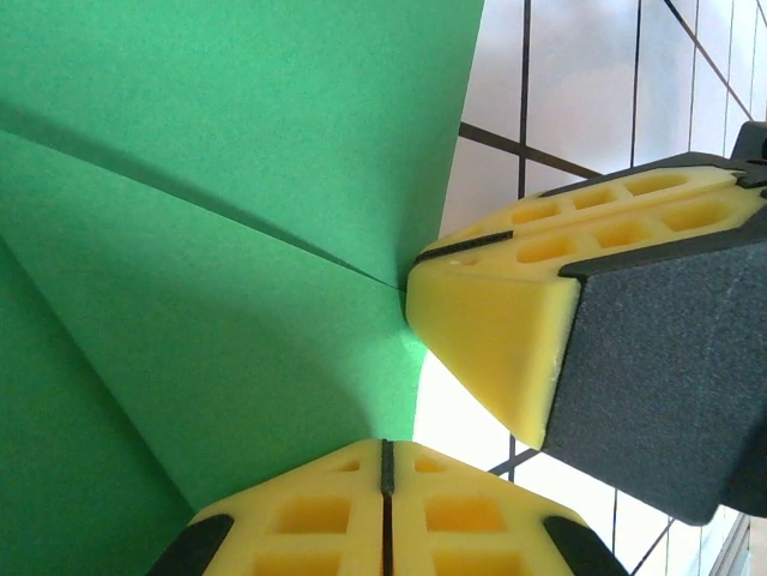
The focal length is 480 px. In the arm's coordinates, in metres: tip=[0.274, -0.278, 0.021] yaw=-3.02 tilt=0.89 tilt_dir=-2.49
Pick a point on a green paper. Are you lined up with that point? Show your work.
Green paper: pixel (300, 119)
Going straight down, the gripper lands at: (347, 447)
Gap right in the picture ~ -0.012 m
Gap up in the picture ~ 0.067 m
Picture right, in the arm's axes = (cos(yaw), sin(yaw)) = (cos(-3.02), sin(-3.02)) = (-0.993, -0.121)
Picture up, in the arm's axes = (-sin(yaw), cos(yaw)) = (0.121, -0.993)
Move = gap right * picture right + gap up * picture up = -0.012 * (-0.993, -0.121) + 0.067 * (0.121, -0.993) = (0.020, -0.065) m
Goal = tip + move = (0.274, -0.278) + (0.020, -0.065) = (0.294, -0.343) m
Distance to move = sqrt(0.020**2 + (-0.065)**2) = 0.068 m
Lined up (within 0.02 m)? 0.068 >= 0.02, so no
